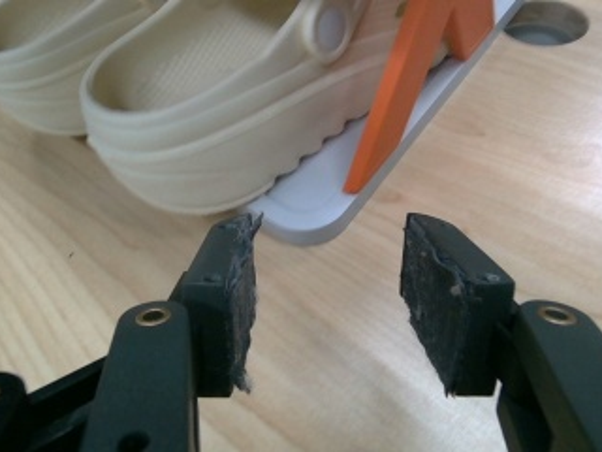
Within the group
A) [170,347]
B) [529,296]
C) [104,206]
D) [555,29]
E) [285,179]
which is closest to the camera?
[170,347]

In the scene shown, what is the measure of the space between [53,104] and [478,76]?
22.8 cm

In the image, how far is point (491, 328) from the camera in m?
0.074

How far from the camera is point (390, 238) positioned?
0.596 feet

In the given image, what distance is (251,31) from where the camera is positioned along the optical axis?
0.206 meters

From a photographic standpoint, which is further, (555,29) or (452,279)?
(555,29)

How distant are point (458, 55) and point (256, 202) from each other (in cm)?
13.4

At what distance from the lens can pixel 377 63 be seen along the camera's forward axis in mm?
188

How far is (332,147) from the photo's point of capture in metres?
0.202

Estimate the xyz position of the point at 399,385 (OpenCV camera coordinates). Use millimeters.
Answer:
(36, 57, 148)

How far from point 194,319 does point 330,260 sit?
0.110 m

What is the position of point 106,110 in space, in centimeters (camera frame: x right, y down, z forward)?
(-7.2, -4.3, 15.0)

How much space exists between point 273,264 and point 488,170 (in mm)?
111

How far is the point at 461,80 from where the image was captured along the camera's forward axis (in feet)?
0.756

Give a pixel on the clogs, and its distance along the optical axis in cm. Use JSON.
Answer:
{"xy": [202, 123], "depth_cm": 14.9}

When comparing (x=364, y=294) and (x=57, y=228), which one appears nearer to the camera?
(x=364, y=294)

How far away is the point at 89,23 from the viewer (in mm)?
194

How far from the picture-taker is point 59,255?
201 mm
